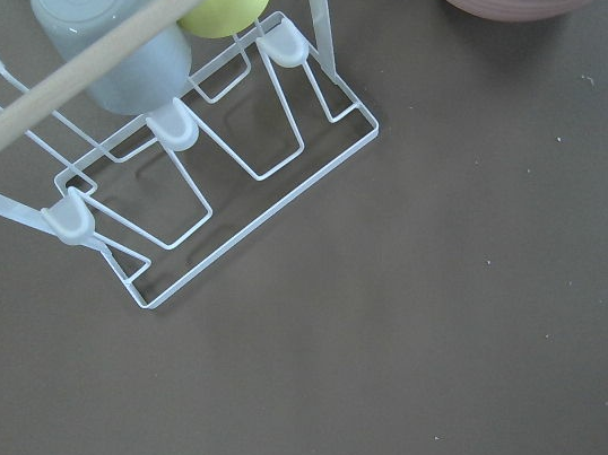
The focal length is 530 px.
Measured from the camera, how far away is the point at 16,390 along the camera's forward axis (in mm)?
404

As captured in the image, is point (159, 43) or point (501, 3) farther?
point (501, 3)

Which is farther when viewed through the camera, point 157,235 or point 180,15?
point 157,235

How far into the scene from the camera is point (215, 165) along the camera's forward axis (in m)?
0.42

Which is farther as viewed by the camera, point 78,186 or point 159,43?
point 78,186

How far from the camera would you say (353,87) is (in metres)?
0.43

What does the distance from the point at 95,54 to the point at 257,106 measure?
0.19 meters

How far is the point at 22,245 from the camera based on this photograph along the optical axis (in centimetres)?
42.9

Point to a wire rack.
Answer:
(183,187)

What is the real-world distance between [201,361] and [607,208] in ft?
1.06

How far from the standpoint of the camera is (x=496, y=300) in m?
0.38

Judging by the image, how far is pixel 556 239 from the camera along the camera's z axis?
384 millimetres

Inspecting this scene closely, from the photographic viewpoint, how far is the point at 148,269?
41.3 centimetres

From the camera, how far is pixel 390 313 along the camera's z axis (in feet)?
1.27

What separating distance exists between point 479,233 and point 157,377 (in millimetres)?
265

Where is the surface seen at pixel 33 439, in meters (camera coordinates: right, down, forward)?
(-0.203, 0.160, 0.395)

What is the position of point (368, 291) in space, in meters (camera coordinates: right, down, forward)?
(0.049, 0.048, 0.391)

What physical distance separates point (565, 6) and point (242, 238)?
28.1cm
